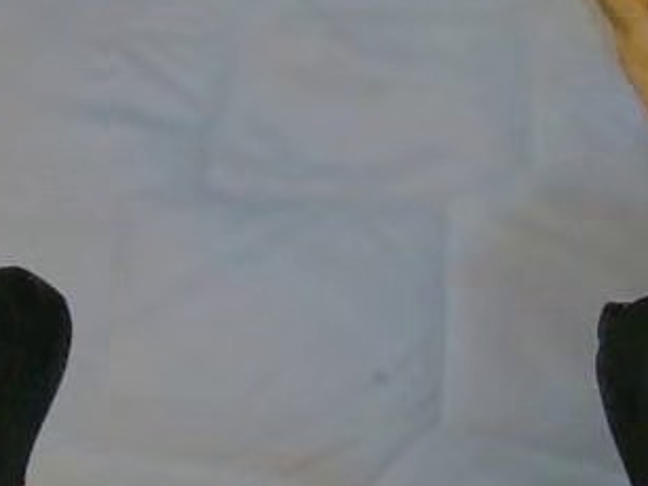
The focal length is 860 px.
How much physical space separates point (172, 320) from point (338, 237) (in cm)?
6.3

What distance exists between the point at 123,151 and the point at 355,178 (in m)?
0.095

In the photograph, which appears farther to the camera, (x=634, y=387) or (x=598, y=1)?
(x=598, y=1)

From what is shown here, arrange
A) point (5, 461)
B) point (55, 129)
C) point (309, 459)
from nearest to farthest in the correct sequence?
point (5, 461) → point (309, 459) → point (55, 129)

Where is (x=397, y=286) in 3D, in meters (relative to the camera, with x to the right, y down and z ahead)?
(0.024, 0.014, 0.283)

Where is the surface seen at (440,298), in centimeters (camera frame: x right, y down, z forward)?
(3.7, 1.8, 27.9)

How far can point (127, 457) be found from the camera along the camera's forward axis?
0.824ft

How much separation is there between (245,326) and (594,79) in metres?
0.161

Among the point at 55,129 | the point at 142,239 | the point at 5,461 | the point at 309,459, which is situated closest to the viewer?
the point at 5,461

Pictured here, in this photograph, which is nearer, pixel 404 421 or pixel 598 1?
pixel 404 421

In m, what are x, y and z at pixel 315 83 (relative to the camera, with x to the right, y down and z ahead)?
(-0.004, -0.064, 0.350)

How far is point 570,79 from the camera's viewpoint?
332 millimetres

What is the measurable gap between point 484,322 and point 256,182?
0.099m

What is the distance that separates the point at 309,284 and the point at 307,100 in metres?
0.091

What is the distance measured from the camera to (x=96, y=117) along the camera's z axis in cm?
35.5

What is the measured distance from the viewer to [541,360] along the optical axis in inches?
10.56

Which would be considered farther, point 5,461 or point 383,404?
point 383,404

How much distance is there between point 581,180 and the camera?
11.89 inches

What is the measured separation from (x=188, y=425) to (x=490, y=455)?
89mm

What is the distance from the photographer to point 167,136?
1.118 ft

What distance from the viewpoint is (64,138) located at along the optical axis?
34.8 cm

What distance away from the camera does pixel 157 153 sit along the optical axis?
0.335 metres

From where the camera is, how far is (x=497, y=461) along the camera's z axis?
0.254 m
